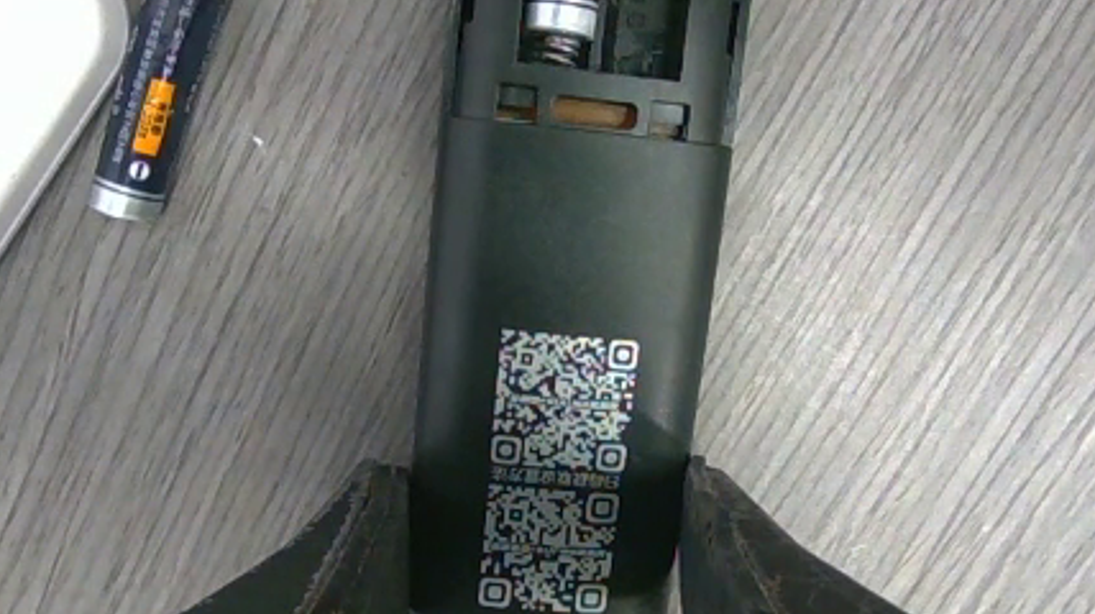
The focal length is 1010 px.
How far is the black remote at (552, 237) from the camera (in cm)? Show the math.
Physical span ≈ 3.8 cm
Endpoints: (433, 228), (716, 251)
Span in pixels = √((716 − 433)² + (251 − 228)²) = 284 px
Depth = focal length × physical span ÷ span in pixels = 1010 × 3.8 ÷ 284 = 13.5 cm
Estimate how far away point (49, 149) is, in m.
0.133
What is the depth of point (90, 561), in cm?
15.8
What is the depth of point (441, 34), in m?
0.141
